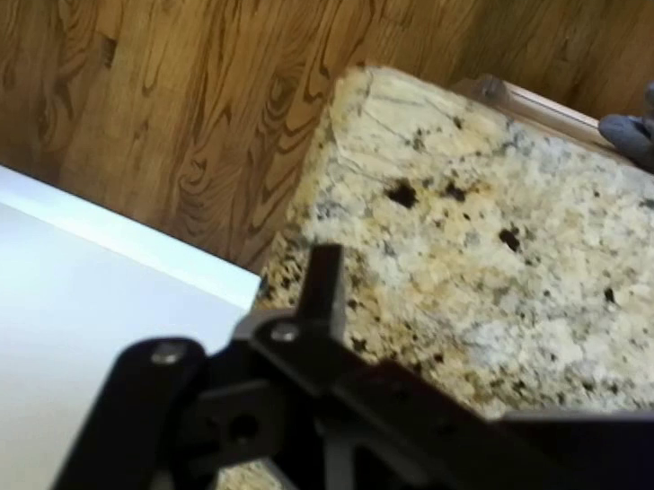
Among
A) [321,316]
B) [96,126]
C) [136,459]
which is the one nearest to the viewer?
[136,459]

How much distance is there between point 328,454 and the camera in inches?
3.95

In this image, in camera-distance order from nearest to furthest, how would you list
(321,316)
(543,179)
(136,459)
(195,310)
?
(136,459) < (321,316) < (543,179) < (195,310)

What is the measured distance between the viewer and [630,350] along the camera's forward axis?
43.7cm

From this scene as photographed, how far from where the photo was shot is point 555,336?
0.448 meters

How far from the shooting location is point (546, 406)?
0.464m

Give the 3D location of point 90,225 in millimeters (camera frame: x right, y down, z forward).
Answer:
(-552, -48, 1631)

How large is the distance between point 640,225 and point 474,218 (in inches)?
4.29

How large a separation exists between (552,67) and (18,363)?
1137 millimetres

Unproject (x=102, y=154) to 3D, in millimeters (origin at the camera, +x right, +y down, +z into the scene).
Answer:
(-537, -221, 1664)

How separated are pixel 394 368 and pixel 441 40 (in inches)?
52.59

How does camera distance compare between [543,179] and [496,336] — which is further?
[496,336]

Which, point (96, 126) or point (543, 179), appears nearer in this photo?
point (543, 179)

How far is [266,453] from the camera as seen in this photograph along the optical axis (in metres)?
0.120

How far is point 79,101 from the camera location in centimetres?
164.6

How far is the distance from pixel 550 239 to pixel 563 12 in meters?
0.989

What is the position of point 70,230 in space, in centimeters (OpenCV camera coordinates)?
(-58.4, -3.6, 159.7)

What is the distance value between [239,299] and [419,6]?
757 mm

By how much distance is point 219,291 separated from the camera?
1.544m

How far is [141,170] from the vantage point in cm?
164.4

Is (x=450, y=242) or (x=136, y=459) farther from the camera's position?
(x=450, y=242)

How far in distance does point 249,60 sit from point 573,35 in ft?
2.305

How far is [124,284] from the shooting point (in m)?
1.476
